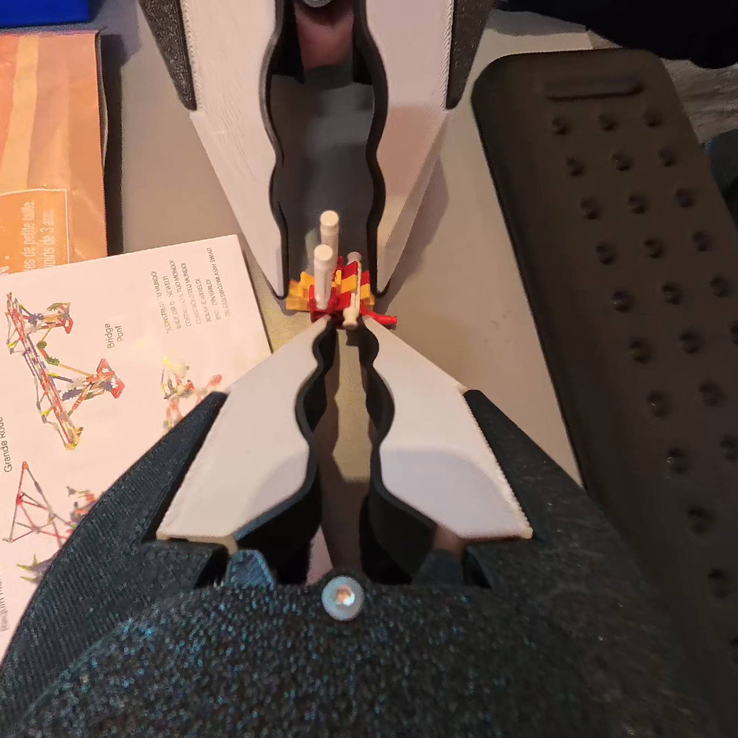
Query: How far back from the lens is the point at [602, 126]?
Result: Approximately 176mm
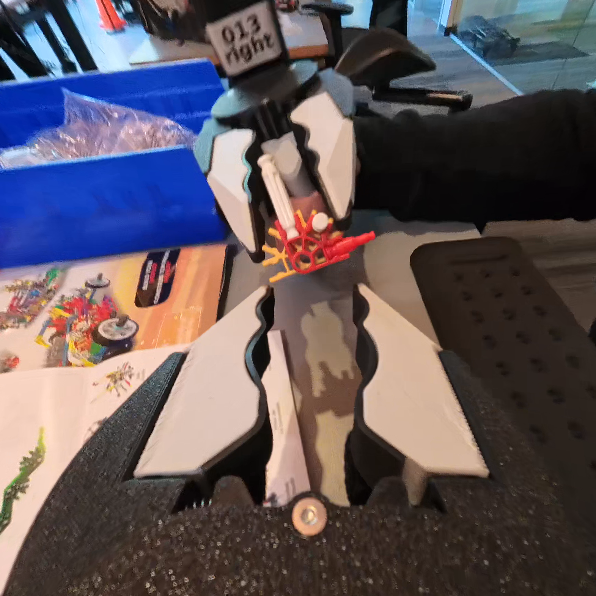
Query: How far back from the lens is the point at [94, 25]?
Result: Approximately 4231mm
